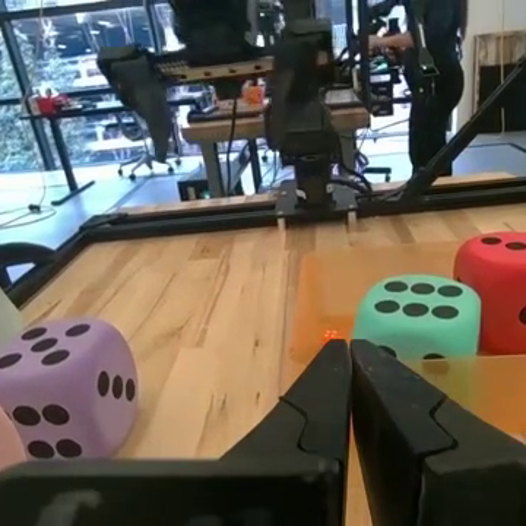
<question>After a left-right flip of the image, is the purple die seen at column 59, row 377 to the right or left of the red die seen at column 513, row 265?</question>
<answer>right</answer>
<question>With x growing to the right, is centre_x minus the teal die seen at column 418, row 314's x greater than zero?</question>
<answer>no</answer>
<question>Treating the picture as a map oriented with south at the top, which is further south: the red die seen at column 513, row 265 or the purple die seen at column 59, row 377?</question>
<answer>the red die</answer>
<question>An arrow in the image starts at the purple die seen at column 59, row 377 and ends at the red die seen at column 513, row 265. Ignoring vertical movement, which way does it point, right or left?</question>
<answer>right</answer>
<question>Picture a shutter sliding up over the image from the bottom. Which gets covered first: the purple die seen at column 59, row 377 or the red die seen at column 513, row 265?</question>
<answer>the purple die</answer>
